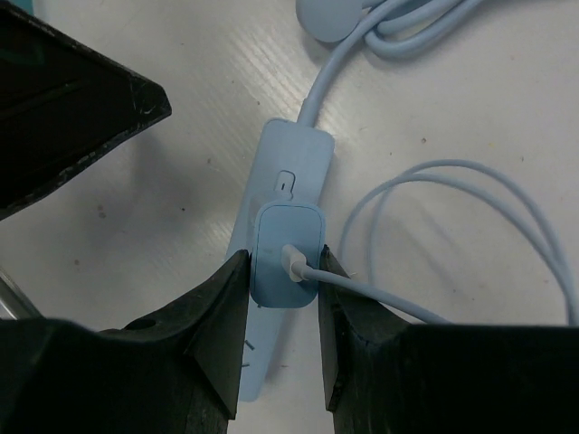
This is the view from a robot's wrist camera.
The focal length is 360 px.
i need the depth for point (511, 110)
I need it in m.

0.226 m from the camera.

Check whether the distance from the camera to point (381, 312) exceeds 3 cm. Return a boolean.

True

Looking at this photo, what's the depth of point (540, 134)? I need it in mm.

About 226 mm from the camera.

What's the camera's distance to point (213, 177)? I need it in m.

Estimated at 0.239 m.

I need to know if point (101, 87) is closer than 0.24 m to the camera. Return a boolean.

True

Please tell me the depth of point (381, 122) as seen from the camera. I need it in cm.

Maybe 23.1 cm.

